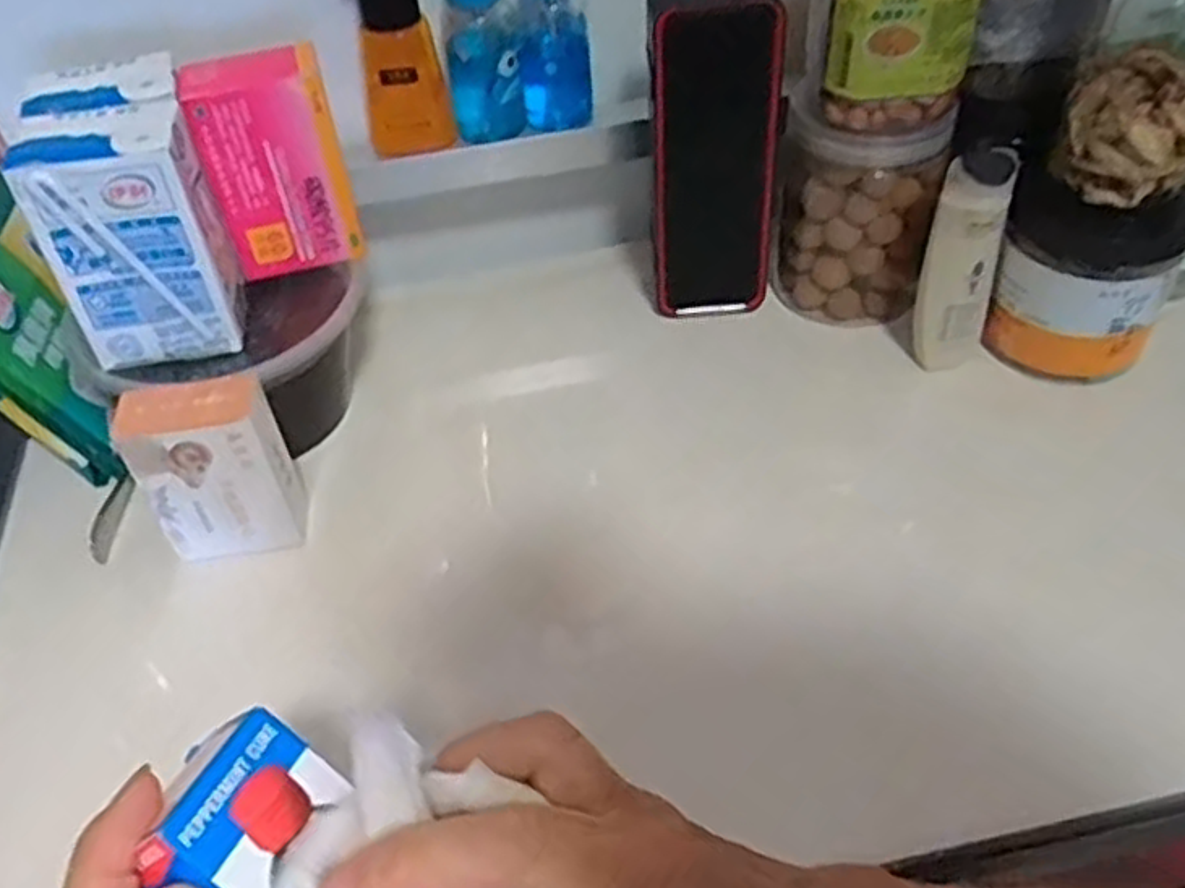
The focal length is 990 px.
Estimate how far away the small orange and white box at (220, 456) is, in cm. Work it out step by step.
Endpoints: (171, 384), (247, 555)
True size ≈ 8.4 cm
Size in pixels = √((247 - 171)² + (555 - 384)²) = 187 px
Distance = focal length × true size / size in pixels = 990 × 8.4 / 187 = 44.5 cm
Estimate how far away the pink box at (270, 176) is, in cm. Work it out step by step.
Endpoints: (240, 53), (298, 272)
True size ≈ 10.6 cm
Size in pixels = √((298 - 240)² + (272 - 53)²) = 227 px
Distance = focal length × true size / size in pixels = 990 × 10.6 / 227 = 46.2 cm
